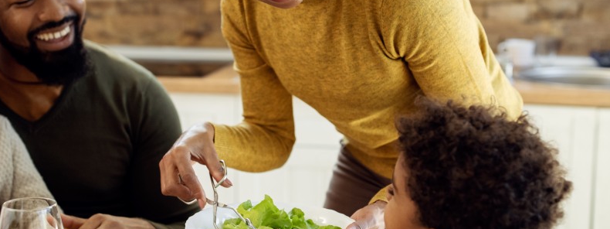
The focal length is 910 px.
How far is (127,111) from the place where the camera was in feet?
5.98

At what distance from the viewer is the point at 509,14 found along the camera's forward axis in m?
3.26

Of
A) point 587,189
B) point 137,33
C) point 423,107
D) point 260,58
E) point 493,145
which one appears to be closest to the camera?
point 493,145

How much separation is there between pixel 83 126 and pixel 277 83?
40 cm

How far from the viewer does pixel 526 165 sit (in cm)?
108

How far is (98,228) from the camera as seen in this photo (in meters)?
1.40

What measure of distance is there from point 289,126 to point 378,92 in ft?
0.90

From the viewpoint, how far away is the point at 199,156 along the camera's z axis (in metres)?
1.44

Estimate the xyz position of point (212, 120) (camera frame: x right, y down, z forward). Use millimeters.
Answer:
(-286, 18, 2831)

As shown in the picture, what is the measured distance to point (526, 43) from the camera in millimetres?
3075

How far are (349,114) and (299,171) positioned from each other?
1186 millimetres

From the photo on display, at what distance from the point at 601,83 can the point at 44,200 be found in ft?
7.45

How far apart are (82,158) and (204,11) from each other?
1696 millimetres

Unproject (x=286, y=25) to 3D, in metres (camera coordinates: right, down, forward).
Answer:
(-0.03, -0.15, 1.55)

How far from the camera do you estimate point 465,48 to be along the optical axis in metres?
1.46

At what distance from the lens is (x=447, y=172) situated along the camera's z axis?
3.61 feet

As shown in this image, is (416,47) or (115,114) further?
(115,114)

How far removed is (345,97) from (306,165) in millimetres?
1236

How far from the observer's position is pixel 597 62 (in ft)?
10.3

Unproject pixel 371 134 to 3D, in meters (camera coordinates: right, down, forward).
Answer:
(0.12, 0.04, 1.65)

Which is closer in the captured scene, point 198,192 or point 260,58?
point 198,192

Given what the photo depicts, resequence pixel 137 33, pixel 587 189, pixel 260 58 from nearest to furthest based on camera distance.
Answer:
pixel 260 58, pixel 587 189, pixel 137 33

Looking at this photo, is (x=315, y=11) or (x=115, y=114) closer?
(x=315, y=11)
